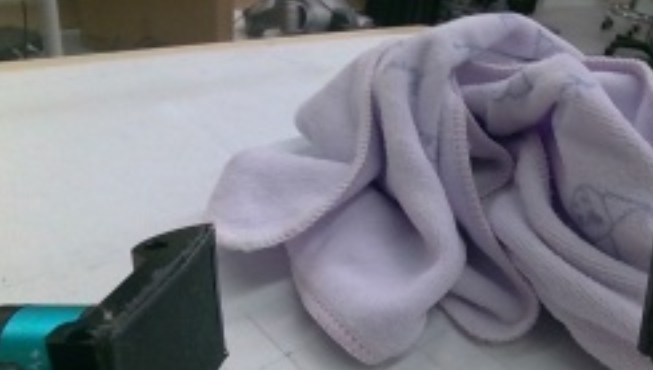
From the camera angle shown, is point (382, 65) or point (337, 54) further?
point (337, 54)

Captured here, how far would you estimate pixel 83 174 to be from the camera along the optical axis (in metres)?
0.277

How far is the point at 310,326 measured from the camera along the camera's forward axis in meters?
0.203

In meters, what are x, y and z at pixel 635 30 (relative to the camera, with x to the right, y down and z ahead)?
(2.162, -1.083, 3.955)

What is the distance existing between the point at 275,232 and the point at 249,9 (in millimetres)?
2611

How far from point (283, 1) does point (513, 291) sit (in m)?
2.481

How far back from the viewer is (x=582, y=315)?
0.603 feet

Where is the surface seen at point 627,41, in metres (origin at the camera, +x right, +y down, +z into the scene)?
(1.892, -0.906, 3.554)

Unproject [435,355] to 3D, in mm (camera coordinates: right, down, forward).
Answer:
(38, 59, 195)

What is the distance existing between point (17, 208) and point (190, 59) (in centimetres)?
21.2

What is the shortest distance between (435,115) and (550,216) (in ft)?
0.181

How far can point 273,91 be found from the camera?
39.7 cm

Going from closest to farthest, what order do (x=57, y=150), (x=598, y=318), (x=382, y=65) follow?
(x=598, y=318)
(x=382, y=65)
(x=57, y=150)

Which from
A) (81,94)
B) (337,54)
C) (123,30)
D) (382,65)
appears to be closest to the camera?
(382,65)

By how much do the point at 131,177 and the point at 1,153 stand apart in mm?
62

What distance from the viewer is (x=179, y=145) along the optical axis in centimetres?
31.3

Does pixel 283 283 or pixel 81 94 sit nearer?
pixel 283 283

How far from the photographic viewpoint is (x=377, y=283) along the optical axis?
7.66 inches

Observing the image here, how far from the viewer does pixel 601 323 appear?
7.07 inches

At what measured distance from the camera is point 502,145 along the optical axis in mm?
218

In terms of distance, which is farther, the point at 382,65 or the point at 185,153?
the point at 185,153

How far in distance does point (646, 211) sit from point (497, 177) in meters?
0.056

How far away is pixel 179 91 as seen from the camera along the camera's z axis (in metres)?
0.379
